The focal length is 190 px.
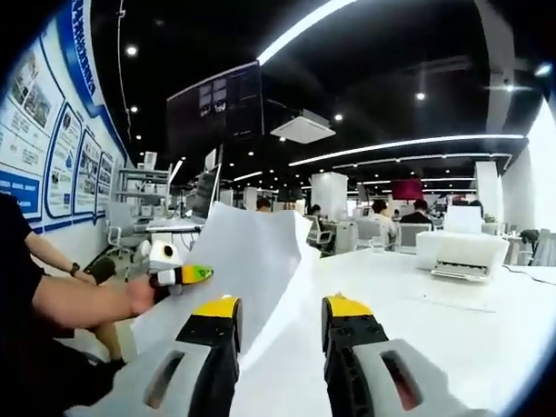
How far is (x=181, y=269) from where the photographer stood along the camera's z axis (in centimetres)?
25.6

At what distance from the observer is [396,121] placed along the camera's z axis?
2860 mm

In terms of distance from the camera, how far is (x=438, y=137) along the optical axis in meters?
2.64

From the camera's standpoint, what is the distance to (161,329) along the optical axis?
0.709 feet

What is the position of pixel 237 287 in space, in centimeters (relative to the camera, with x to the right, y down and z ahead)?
(-5.0, 9.7, 21.8)

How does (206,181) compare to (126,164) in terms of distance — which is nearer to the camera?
(206,181)

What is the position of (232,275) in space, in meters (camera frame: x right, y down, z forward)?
(-0.061, 0.088, 0.237)

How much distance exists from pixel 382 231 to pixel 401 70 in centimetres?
223.2

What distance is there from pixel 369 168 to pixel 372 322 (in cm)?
602.0

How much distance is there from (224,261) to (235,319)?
18.9 cm

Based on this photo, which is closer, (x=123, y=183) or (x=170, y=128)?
(x=170, y=128)

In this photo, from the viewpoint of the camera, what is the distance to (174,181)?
4.82 meters

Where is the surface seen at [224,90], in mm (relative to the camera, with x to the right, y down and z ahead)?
(-234, -518, 702)

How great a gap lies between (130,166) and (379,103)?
640.0cm

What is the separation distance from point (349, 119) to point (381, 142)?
1.17m

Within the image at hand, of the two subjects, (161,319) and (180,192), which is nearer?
(161,319)

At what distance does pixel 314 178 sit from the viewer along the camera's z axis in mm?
5547

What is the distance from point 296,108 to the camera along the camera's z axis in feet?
9.82

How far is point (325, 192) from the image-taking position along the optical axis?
5389 millimetres

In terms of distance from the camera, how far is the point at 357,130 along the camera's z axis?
11.590ft

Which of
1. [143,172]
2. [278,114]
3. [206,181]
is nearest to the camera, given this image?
[206,181]

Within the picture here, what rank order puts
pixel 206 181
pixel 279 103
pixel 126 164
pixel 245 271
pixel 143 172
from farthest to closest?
pixel 126 164
pixel 143 172
pixel 279 103
pixel 206 181
pixel 245 271

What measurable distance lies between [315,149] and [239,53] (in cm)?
327.9
